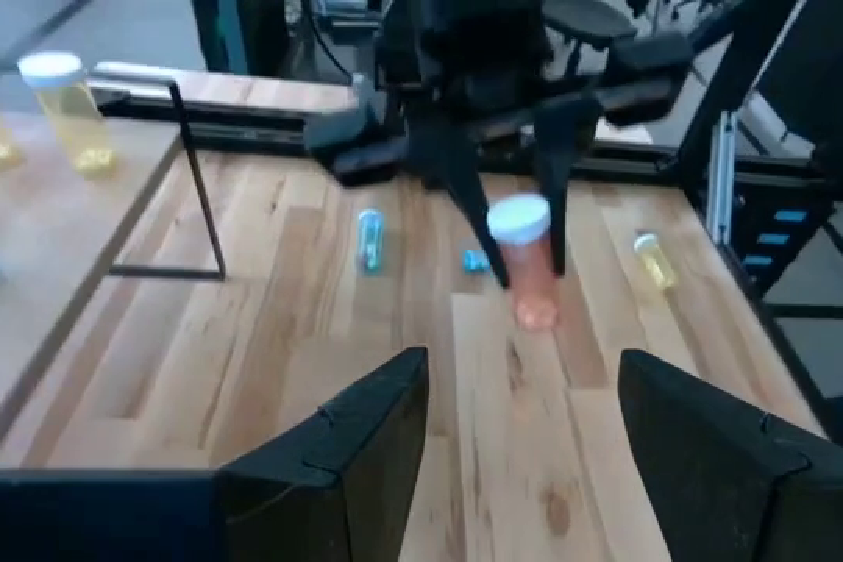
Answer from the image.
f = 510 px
From the gripper's perspective, how far above or below its aim is the pink medicine bottle (cm)? Return JSON. Use signs: + is up.
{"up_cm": 1.0}

Moving forward 6 centimeters along where it's aimed, does the hand stay short of the pink medicine bottle? Return JSON.
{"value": true}

